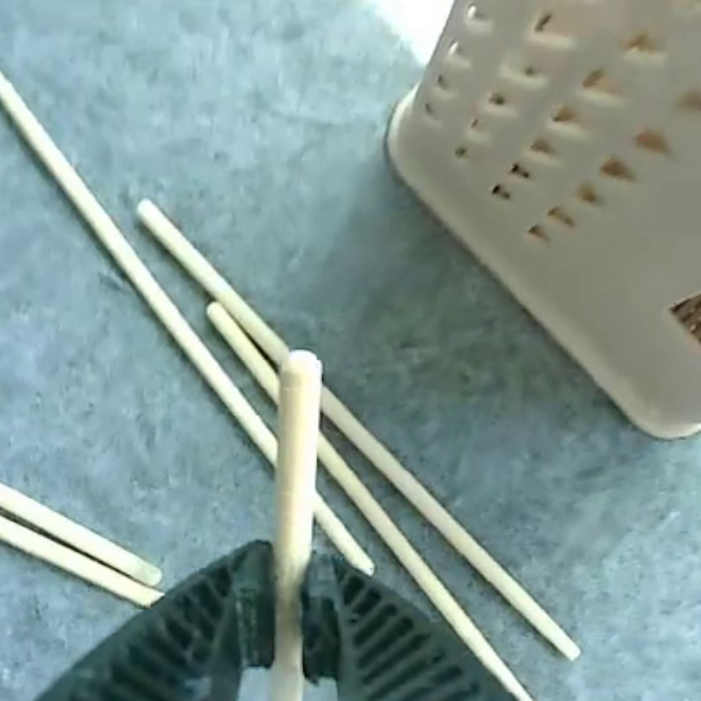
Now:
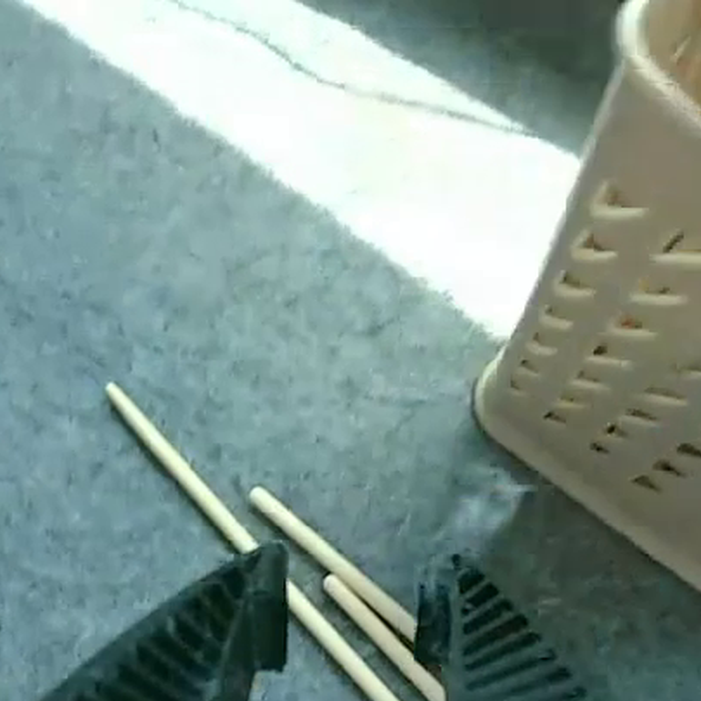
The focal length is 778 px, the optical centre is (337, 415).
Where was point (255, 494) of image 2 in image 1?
[143, 209]
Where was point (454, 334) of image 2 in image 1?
[379, 49]
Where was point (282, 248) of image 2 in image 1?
out of view
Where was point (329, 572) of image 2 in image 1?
[214, 299]
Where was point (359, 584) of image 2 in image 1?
[243, 315]
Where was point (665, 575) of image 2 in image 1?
[544, 336]
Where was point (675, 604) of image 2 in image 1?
[547, 365]
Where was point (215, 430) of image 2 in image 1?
[106, 130]
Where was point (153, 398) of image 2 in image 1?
[37, 84]
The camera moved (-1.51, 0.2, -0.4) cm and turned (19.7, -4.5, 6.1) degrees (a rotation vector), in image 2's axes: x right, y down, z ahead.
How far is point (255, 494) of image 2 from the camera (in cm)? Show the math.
Match in image 1: (143, 209)
Lens distortion: small
With the camera's turn undone = (143, 209) rotated by (-19.7, 4.5, -6.1) degrees = (205, 500)
Shift in x = 205 − 255 = -50 px
Pixels from centre = 205 − 337 = -132 px
Depth = (focal length × move right − pixels from centre × move ahead) / shift = (778 × (-1.51) − (-132) × (-0.4)) / (-50) = (-1174.78 − 52.8) / (-50) = -1227.58 / (-50) = 24.6 cm
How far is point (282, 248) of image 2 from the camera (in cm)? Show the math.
Match in image 1: out of view, so can't triangulate
Depth by eye ≈ 29.3 cm
